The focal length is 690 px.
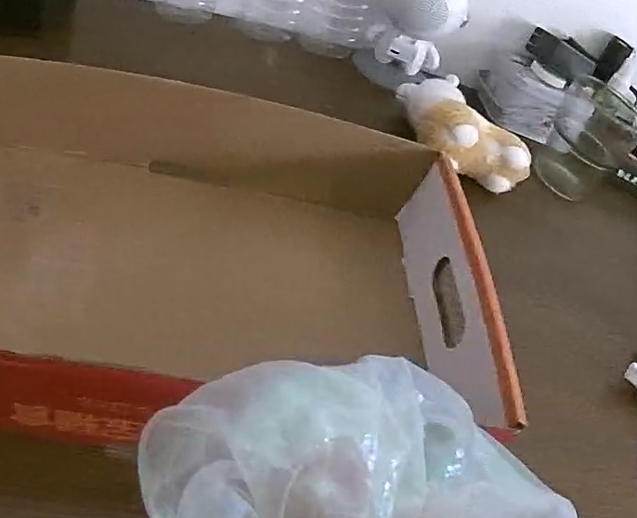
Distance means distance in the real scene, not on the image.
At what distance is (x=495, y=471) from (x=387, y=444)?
2.8cm

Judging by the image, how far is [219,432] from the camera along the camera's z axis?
0.130 metres

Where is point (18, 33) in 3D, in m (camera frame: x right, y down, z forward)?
(-0.257, -0.213, 0.562)

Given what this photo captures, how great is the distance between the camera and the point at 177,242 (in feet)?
1.429

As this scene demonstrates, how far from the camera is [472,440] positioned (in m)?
0.149

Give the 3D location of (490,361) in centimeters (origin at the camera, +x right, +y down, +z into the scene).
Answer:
(9.4, 5.2, 36.8)

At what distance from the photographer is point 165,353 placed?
374 mm

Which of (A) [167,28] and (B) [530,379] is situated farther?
(A) [167,28]

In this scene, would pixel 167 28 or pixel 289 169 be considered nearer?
pixel 289 169

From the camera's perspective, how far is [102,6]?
64.8cm

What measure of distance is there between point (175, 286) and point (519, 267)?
290 mm

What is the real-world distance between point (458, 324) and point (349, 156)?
0.145 m

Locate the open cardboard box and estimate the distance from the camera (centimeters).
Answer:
(162,236), 43.5 centimeters

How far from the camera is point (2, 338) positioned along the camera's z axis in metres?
0.344

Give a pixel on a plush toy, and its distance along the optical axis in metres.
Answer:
[468, 134], 0.576 metres

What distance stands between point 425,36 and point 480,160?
0.521ft

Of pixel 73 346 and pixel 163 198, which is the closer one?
pixel 73 346

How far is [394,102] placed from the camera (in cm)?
68.0

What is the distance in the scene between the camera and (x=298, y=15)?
2.224ft

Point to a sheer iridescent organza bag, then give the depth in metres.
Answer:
(357, 478), 0.129 metres
